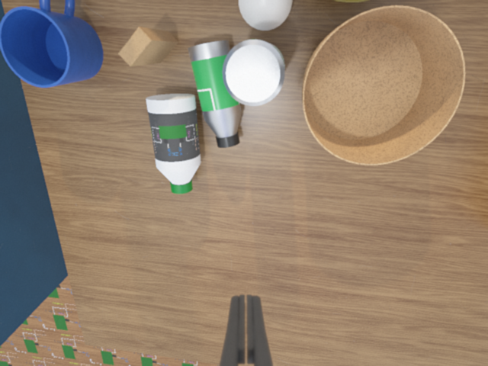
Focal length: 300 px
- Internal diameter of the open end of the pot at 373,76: 14.5 cm
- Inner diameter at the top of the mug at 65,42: 7.5 cm
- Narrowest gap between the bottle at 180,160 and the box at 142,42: 3.8 cm
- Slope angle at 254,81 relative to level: 0°
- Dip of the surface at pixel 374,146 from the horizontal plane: 86°
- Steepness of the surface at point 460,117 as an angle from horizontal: 0°
